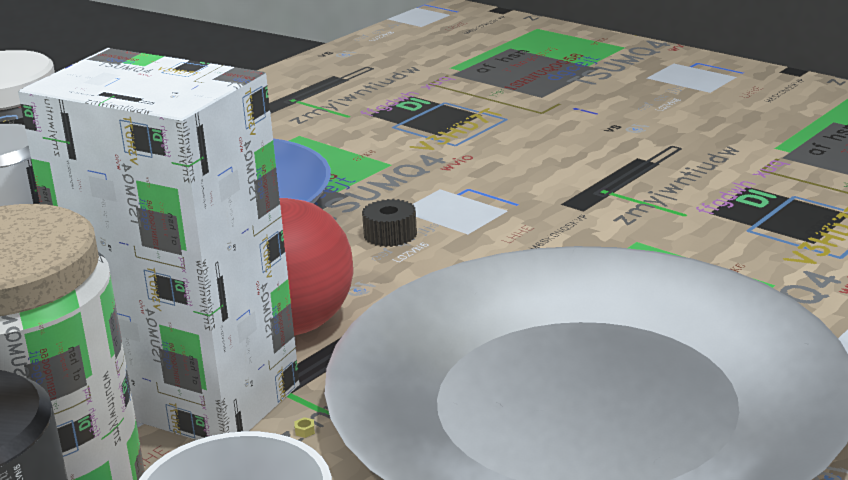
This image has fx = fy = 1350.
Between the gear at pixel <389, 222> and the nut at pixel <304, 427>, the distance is 8.1 inches.
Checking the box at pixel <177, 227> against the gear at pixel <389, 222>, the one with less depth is the box.
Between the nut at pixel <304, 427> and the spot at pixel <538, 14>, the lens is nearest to the nut at pixel <304, 427>.
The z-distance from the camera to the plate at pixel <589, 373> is 27.8 inches.
